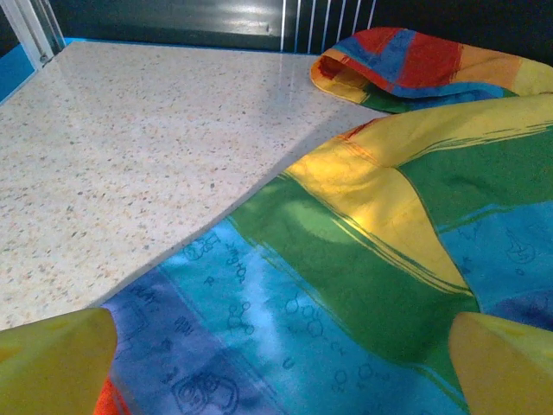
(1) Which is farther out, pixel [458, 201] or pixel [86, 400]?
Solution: I'd go with pixel [458, 201].
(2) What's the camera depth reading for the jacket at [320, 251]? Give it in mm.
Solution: About 214 millimetres.
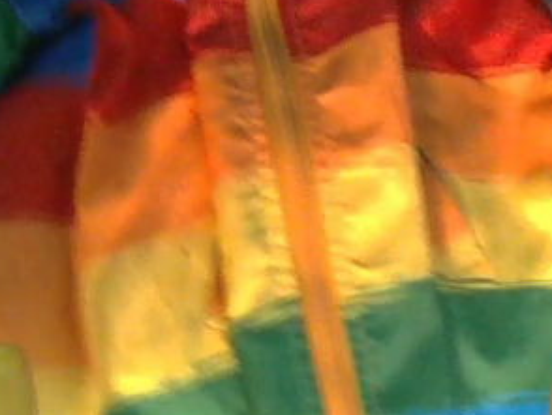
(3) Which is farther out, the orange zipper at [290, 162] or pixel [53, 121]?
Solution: I'd go with the orange zipper at [290, 162].
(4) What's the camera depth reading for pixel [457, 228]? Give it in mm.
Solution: About 365 millimetres.
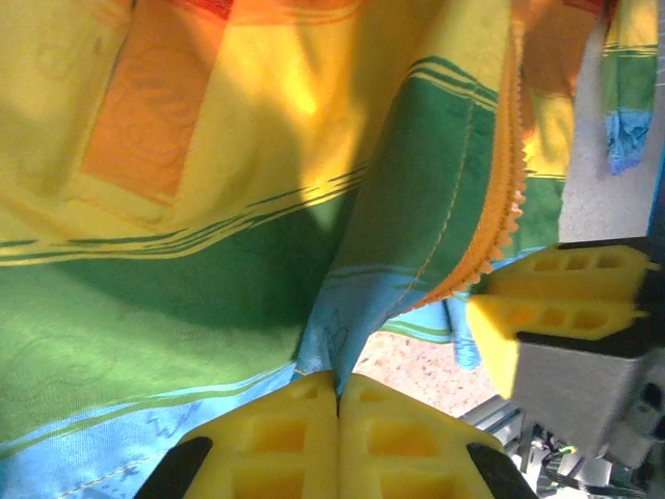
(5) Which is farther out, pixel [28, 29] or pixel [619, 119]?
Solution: I'd go with pixel [619, 119].
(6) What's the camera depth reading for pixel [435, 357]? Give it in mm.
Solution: About 244 millimetres.
